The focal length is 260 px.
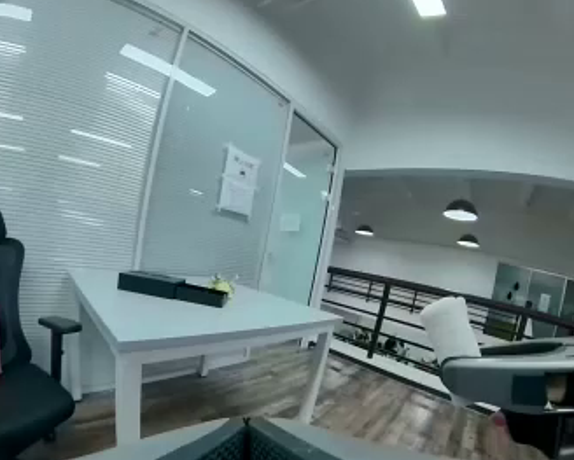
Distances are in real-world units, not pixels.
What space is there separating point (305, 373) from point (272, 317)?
1.642 m

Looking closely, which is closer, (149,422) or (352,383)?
(149,422)

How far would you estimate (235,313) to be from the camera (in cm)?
90.6

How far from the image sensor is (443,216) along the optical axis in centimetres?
419.3

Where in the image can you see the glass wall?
[32,161]

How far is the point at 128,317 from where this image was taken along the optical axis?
2.012 feet

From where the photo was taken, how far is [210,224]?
6.255 ft

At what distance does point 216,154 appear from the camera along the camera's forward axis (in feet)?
6.301

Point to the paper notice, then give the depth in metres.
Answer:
(237, 179), 2.081 metres

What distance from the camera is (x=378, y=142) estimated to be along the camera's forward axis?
11.132ft

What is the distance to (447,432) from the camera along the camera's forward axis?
150.7 cm

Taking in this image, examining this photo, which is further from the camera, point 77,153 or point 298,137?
point 298,137

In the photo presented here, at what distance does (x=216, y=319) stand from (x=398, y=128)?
337.1cm

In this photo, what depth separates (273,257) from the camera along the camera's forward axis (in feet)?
8.380

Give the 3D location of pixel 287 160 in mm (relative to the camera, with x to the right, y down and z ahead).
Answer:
(15, -698, 2692)

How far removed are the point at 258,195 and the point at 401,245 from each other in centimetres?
334.4

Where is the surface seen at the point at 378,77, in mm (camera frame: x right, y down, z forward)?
(1283, -2124, 3566)

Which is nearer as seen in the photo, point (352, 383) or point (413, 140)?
point (352, 383)

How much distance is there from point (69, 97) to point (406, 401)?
3281mm
